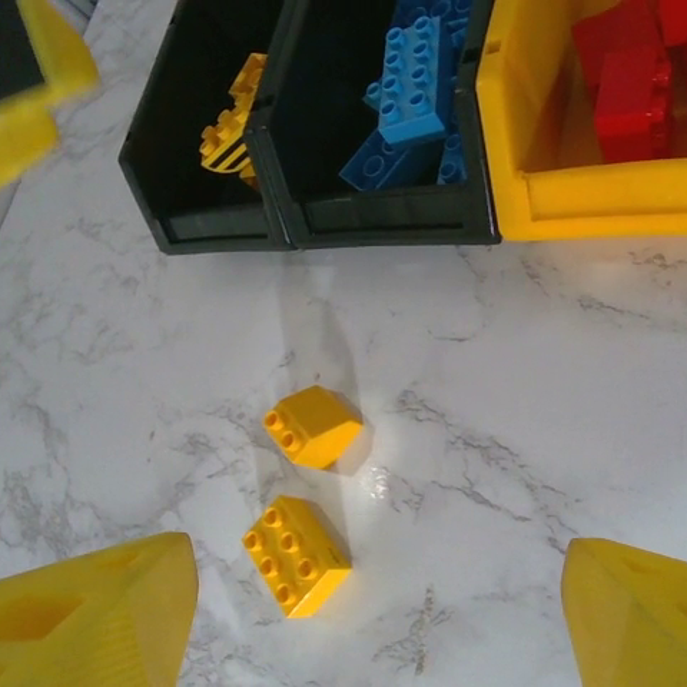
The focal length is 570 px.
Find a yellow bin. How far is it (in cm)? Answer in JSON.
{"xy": [556, 192], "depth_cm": 22.9}
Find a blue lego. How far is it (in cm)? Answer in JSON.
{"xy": [415, 100], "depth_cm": 27.6}
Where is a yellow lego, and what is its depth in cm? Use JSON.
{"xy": [295, 554], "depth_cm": 26.2}
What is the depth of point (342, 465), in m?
0.29
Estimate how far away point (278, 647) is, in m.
0.27
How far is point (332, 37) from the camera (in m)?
0.31
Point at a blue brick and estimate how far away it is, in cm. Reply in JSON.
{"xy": [451, 163], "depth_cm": 28.1}
